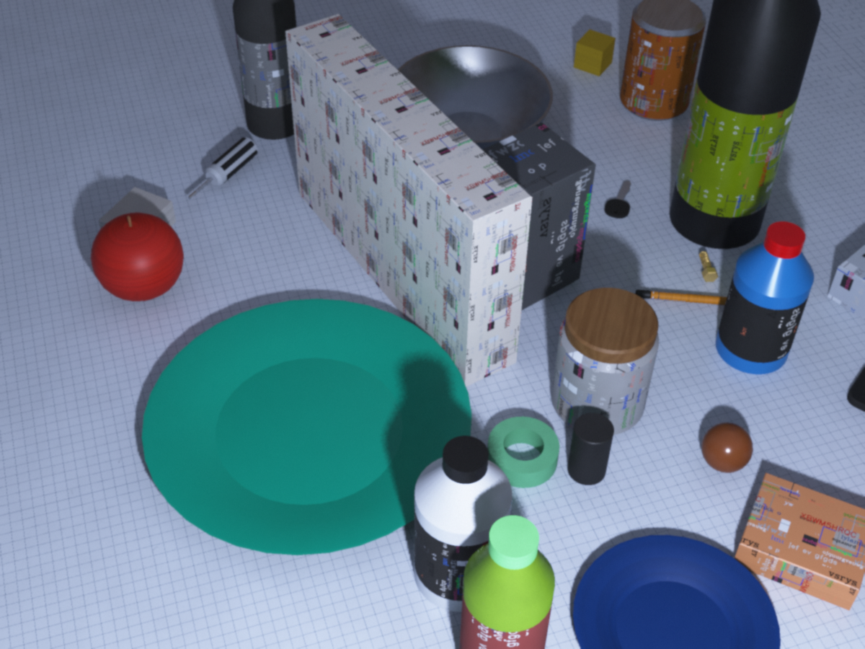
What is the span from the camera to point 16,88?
129.1 centimetres

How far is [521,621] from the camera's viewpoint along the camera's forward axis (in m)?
0.740

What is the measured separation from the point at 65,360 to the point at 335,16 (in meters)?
0.380

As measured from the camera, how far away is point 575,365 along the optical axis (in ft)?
3.027

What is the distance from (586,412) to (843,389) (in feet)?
0.770

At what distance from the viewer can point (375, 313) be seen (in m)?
1.040

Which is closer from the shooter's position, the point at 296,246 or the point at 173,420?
the point at 173,420

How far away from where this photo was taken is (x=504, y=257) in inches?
36.28

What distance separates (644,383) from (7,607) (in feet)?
1.649

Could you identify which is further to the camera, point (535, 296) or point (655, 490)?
point (535, 296)

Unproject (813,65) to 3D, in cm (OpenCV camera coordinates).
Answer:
(42.7, -29.0, 134.2)

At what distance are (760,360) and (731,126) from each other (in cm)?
20.3

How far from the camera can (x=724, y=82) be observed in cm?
100.9

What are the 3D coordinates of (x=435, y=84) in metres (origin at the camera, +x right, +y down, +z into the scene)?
(0.003, -0.253, 1.266)

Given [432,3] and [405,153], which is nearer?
[405,153]

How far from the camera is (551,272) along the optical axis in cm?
106.3

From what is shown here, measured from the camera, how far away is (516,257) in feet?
3.052
